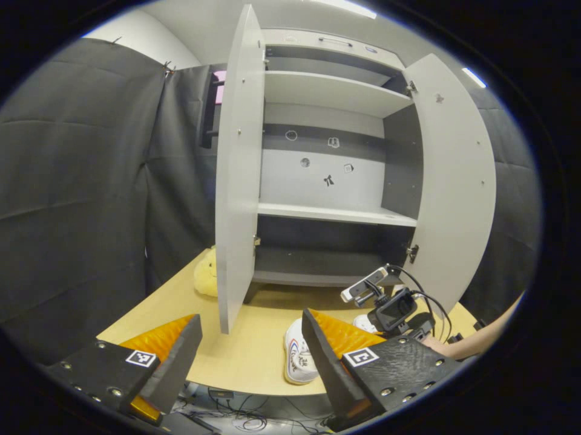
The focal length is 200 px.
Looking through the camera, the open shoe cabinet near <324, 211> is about 47.5 centimeters away.
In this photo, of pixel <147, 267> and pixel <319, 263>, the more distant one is pixel <147, 267>.
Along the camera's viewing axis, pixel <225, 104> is 17.9 centimeters out.
